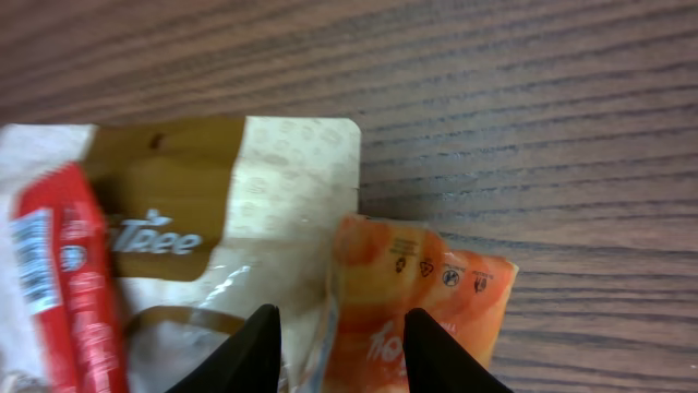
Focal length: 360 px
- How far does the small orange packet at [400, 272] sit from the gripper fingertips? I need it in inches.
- 0.8 inches.
